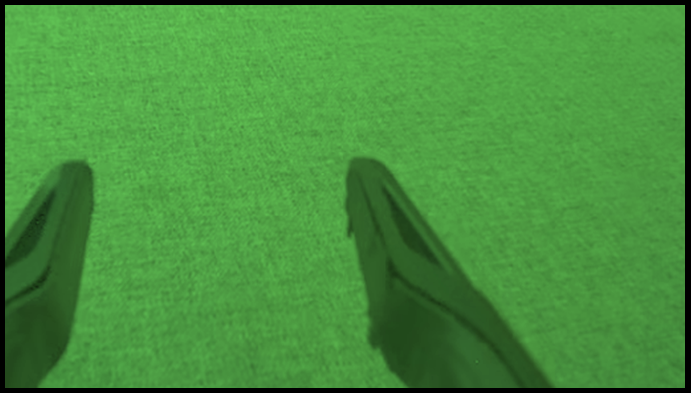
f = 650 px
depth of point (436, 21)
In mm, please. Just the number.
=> 241
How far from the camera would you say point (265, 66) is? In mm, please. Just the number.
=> 198
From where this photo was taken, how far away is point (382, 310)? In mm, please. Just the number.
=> 90
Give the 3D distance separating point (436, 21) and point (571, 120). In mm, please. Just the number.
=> 60
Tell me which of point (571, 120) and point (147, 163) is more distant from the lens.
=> point (571, 120)
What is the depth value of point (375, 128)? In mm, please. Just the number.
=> 188
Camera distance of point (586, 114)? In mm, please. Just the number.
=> 218
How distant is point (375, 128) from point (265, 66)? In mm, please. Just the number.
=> 40
